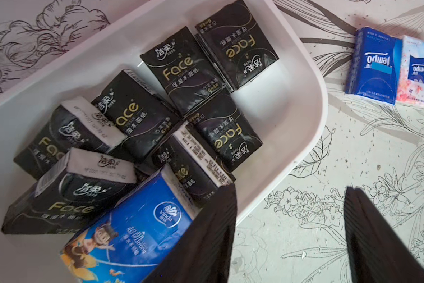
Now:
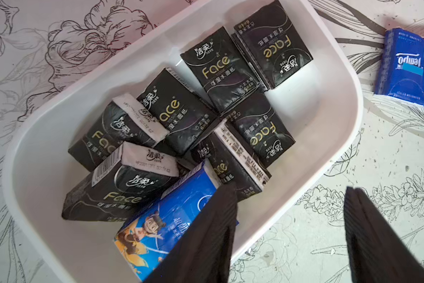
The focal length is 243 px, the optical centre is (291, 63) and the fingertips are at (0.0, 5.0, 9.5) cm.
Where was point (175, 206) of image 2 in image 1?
[129, 214]
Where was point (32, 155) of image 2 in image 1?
out of view
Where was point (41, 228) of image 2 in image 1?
out of view
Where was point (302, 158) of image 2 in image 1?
[269, 160]
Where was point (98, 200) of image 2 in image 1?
[42, 211]
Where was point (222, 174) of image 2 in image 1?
[183, 179]
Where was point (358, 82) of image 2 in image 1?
[323, 81]
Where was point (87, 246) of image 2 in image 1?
[29, 261]
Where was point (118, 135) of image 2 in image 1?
[67, 141]
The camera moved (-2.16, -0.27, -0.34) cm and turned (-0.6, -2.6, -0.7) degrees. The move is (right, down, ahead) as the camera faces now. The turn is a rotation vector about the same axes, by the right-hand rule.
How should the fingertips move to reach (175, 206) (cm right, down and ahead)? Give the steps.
Same point in image 1: (129, 214)
Lens distortion: small
Corrected for the turn = (129, 214) rotated by (0.6, 2.6, 0.7) degrees = (144, 204)
Disparity in x = 144 − 175 = -31 px
Pixels from centre = 144 − 291 = -147 px
Depth = (focal length × move right − pixels from centre × move ahead) / disparity = (243 × (-2.16) − (-147) × (-0.34)) / (-31) = (-524.88 − 49.98) / (-31) = -574.86 / (-31) = 18.5 cm
Right of the camera ≈ -8.9 cm
Down from the camera ≈ 10.2 cm
From the fingertips = (right, down, depth) − fingertips = (-8.9, 10.2, 18.5) − (0.0, 5.0, 9.5) = (-8.9, 5.2, 9.0) cm
Would the fingertips close on that exact spot? no
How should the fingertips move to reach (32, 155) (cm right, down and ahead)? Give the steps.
Same point in image 1: out of view, so can't triangulate
Depth by eye ≈ 16.5 cm
Right of the camera ≈ -17.7 cm
Down from the camera ≈ 5.9 cm
From the fingertips = (right, down, depth) − fingertips = (-17.7, 5.9, 16.5) − (0.0, 5.0, 9.5) = (-17.7, 0.9, 7.0) cm
Would the fingertips close on that exact spot? no
